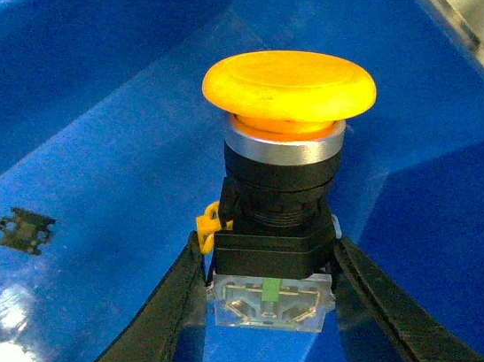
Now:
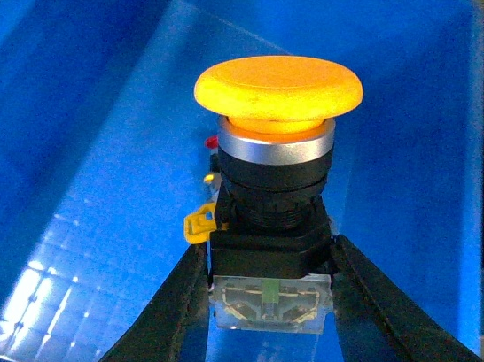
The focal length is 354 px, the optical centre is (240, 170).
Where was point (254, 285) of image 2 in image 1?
moved
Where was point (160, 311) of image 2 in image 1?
on the gripper
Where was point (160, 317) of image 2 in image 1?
on the gripper
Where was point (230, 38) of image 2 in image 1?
hidden
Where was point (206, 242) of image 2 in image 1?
on the gripper
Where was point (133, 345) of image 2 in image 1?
on the gripper
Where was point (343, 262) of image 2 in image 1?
on the gripper
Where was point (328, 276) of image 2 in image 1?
on the gripper
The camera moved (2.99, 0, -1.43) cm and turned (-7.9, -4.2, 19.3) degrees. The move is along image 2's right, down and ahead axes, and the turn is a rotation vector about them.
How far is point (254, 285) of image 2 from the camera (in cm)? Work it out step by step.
Same point in image 1: it moved, so can't triangulate
Depth by eye ≈ 9.3 cm
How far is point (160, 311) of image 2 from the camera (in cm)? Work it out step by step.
Same point in image 1: it moves with the camera, so can't triangulate
Depth by eye ≈ 7.1 cm
